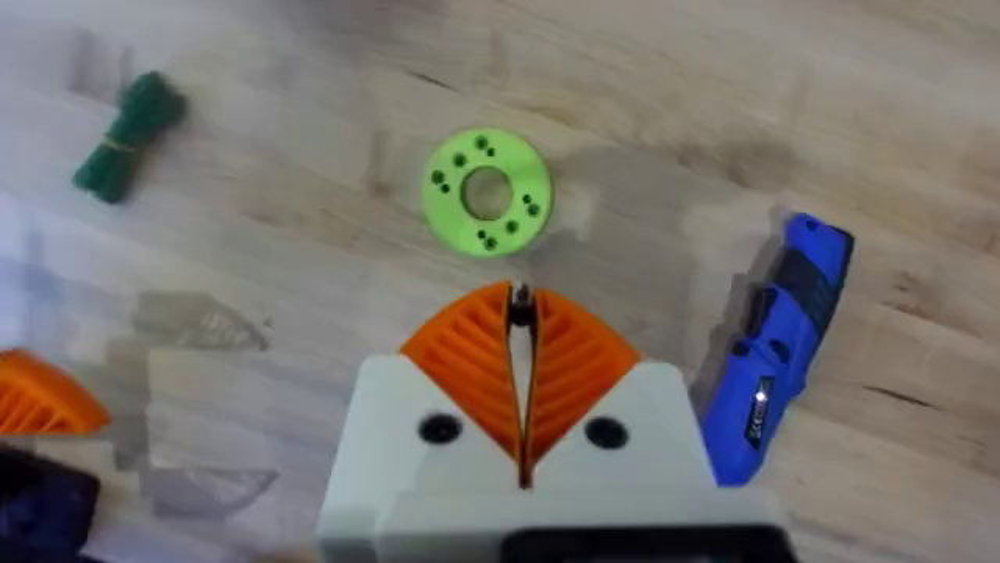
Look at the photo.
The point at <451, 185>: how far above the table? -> 2.2 centimeters.
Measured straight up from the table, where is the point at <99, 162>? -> 1.9 centimeters.
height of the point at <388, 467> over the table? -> 32.4 centimeters.
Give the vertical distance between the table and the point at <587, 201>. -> 0.0 centimeters.
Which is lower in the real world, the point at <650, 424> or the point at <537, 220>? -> The point at <537, 220>.
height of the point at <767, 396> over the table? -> 4.1 centimeters.
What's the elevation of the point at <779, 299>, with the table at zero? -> 3.2 centimeters.
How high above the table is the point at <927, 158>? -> 0.0 centimeters.
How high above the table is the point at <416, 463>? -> 32.3 centimeters.
